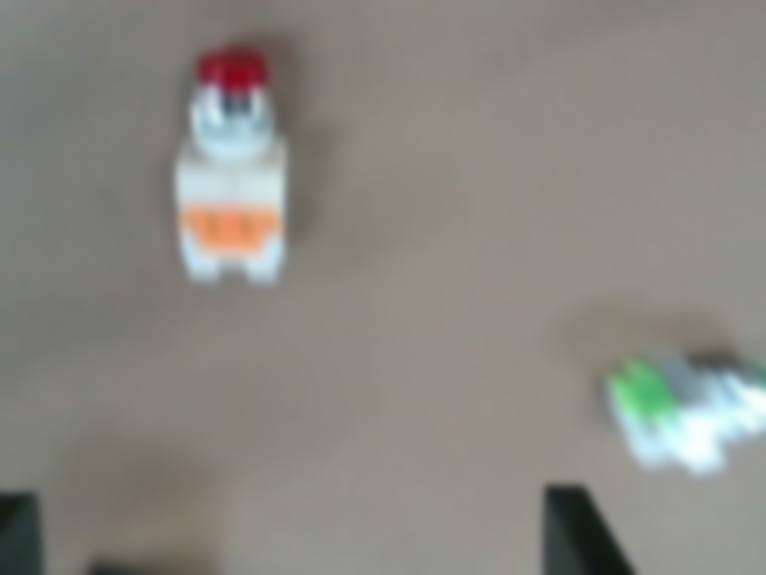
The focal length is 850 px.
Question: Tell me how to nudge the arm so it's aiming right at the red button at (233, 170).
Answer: 30 mm to the left / 57 mm up.

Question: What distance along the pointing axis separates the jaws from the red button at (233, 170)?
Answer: ~128 mm.

